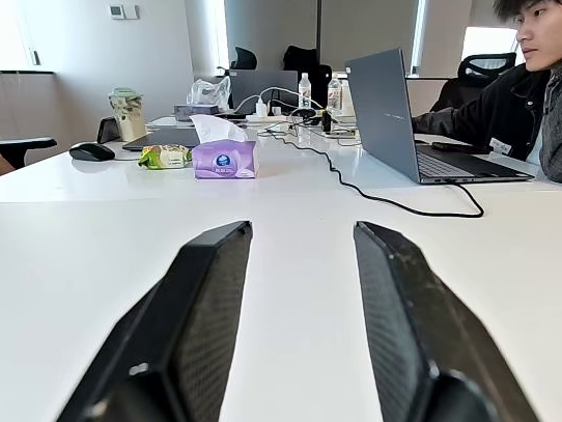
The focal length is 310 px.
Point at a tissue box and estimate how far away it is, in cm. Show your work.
Position in the image: (221, 158)
Edges: (193, 160), (255, 158)
Size in the image = √((255 - 193)² + (160 - 158)²) = 62 px
Actual size ≈ 12.7 cm
Depth = focal length × actual size / size in the image = 310 × 12.7 / 62 = 63.5 cm
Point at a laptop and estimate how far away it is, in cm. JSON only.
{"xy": [417, 163], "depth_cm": 61.9}
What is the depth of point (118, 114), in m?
1.011
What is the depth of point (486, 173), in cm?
68.5
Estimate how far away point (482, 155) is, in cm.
89.4
